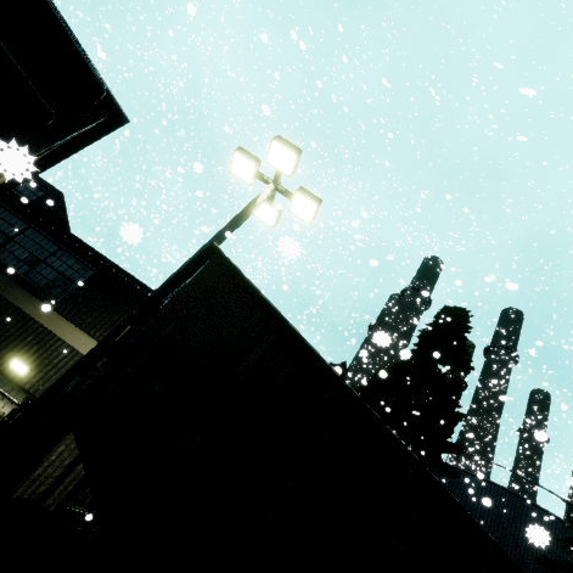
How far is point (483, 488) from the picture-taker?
65.5ft

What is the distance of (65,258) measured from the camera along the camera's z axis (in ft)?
40.8

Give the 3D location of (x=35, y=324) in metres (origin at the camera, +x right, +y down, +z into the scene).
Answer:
(-6.98, 1.08, 10.99)

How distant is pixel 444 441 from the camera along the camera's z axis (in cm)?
1846

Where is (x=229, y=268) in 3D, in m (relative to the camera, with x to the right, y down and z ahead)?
(-0.42, -0.13, 2.92)

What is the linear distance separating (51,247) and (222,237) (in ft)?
24.2

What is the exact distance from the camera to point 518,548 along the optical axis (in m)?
18.0

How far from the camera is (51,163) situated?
3.29m

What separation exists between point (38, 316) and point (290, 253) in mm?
11158

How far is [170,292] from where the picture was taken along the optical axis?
147 inches

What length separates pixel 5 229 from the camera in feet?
41.0

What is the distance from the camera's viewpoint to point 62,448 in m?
9.51

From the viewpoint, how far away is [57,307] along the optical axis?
449 inches

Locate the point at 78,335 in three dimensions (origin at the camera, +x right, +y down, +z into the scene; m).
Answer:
(-5.88, 1.40, 11.10)
